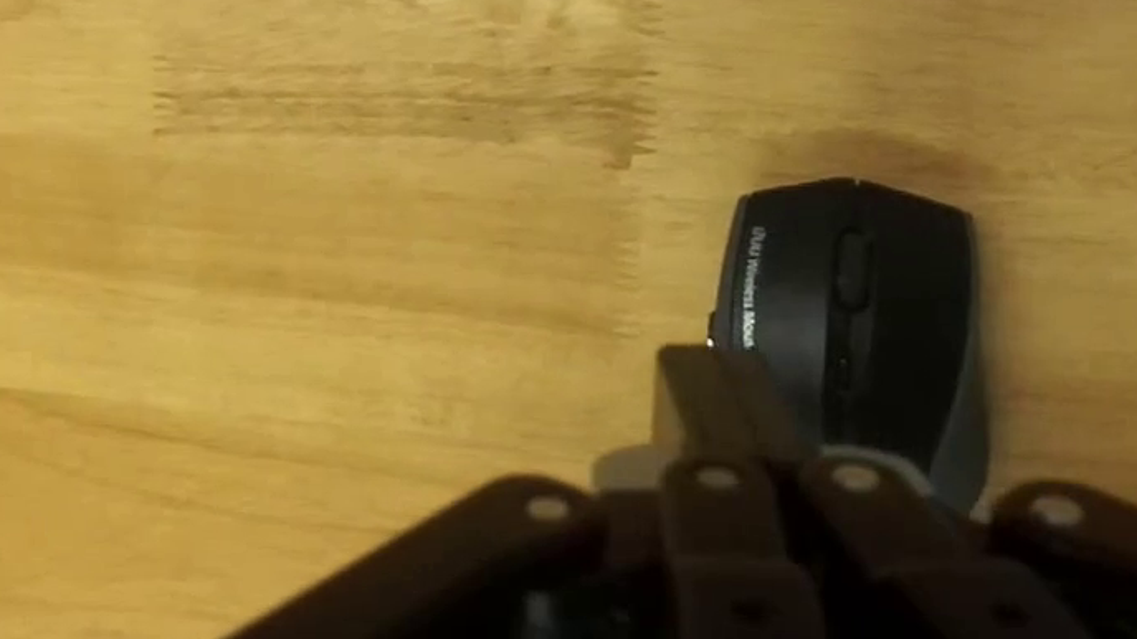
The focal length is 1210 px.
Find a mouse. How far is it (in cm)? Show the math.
Pixel: (919, 269)
Edges: (716, 303), (985, 364)
Apparent size = √((985 − 716)² + (364 − 303)²) = 276 px
Real size ≈ 6.2 cm
Depth = focal length × real size / apparent size = 1210 × 6.2 / 276 = 27.2 cm
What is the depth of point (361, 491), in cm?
34.9
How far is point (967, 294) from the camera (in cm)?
27.4
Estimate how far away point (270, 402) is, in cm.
34.9
